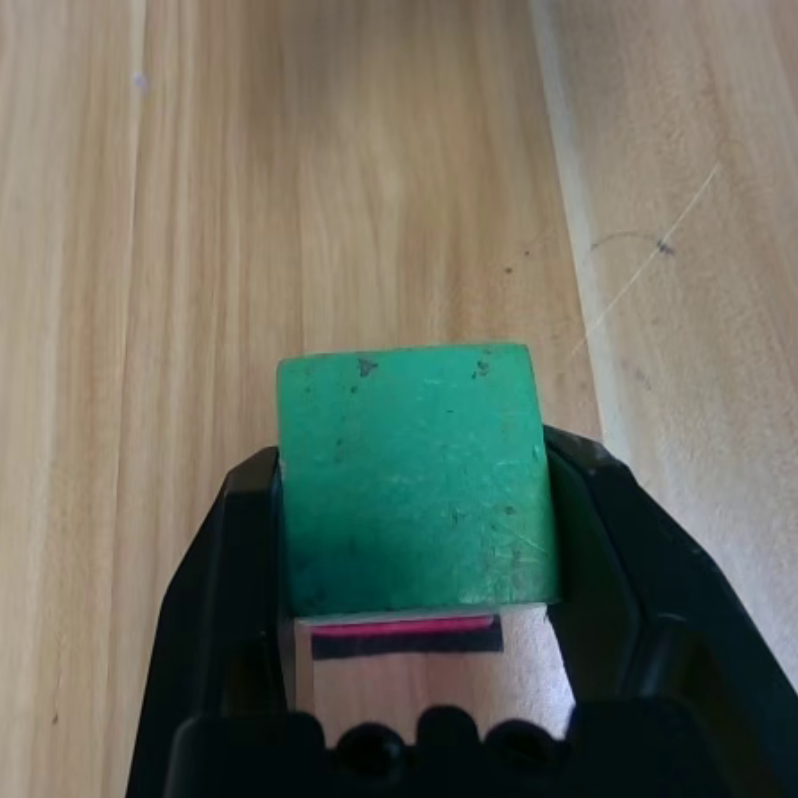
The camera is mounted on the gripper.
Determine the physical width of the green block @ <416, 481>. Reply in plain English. Measured across, the green block @ <416, 481> comes to 3.9 cm.
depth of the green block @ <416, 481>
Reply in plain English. The green block @ <416, 481> is at a depth of 10.4 cm.
